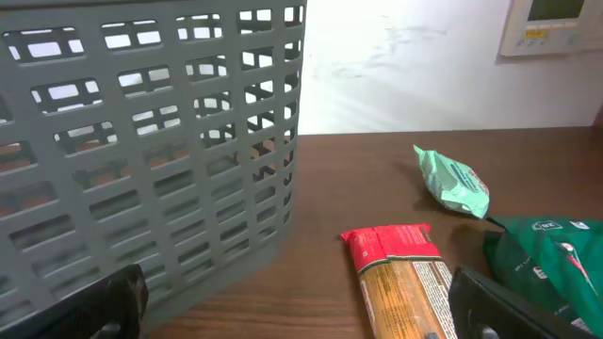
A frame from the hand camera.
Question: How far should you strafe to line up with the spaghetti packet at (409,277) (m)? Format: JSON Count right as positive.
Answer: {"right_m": 0.092}

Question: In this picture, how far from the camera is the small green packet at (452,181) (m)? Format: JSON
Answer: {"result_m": 0.369}

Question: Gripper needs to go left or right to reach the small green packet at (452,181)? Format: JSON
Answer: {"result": "right"}

